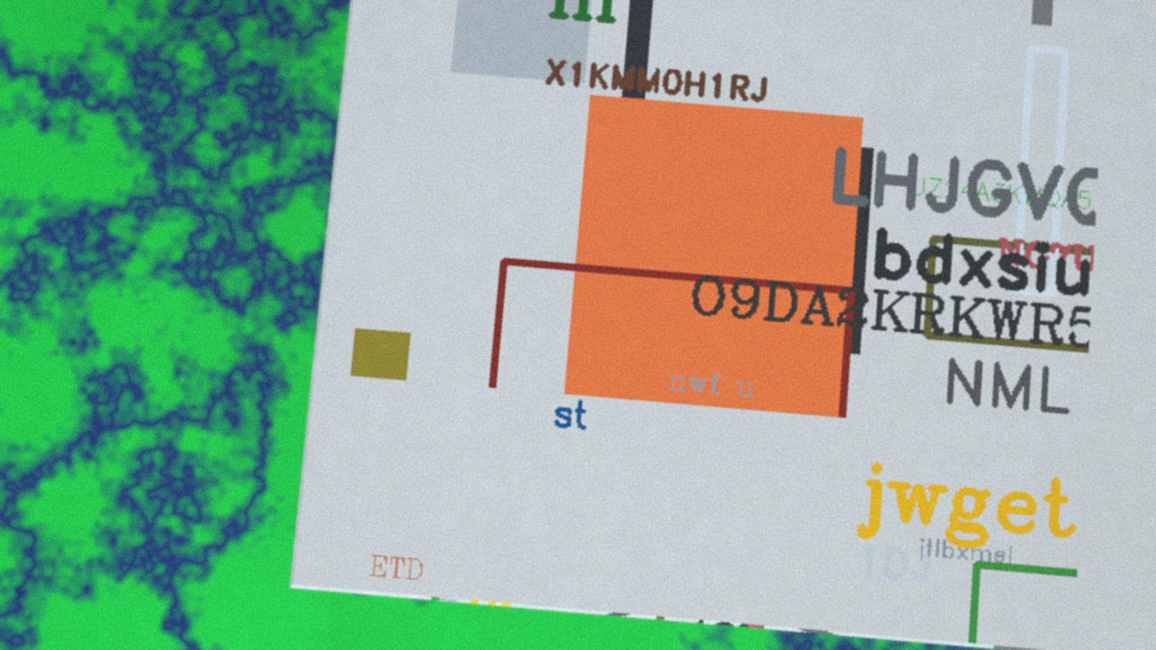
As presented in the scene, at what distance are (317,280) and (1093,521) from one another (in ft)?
0.646

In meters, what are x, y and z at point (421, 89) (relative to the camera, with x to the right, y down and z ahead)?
(-0.035, -0.052, 0.348)

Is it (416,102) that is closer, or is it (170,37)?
(416,102)

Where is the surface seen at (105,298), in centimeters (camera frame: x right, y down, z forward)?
(-12.1, -0.7, 40.2)

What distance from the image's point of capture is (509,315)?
34.3cm

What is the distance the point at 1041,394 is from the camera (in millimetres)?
341

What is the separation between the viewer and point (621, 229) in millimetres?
345

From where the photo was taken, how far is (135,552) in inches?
15.57

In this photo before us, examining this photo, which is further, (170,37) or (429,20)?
(170,37)

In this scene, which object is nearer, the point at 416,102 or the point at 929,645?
the point at 416,102

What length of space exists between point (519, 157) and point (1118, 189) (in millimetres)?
132

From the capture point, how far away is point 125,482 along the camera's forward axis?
39.7cm

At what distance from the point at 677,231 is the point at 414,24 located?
75 mm

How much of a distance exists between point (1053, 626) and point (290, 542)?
18.5 centimetres

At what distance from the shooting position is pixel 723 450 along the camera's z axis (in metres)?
0.340

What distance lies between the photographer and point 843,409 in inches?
13.42

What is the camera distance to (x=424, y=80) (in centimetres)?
34.9

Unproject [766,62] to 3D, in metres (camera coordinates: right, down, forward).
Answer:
(0.042, -0.058, 0.349)

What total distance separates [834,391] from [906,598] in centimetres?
4.7

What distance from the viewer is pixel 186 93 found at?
408 mm

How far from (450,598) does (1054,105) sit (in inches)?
6.76
